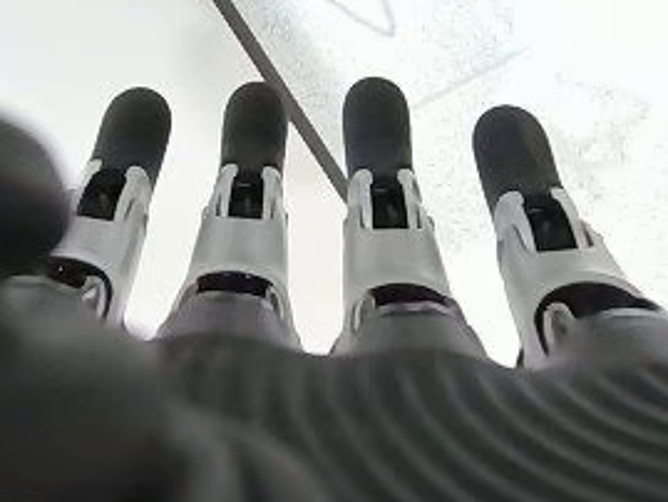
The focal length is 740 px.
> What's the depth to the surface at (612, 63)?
59.3 centimeters
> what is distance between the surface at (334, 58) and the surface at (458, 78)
10.4 centimeters
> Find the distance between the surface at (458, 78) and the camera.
61.5 centimeters
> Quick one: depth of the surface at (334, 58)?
62.1 centimeters
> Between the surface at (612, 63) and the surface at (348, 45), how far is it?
20.6 centimeters
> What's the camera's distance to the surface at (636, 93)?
60.0 centimeters
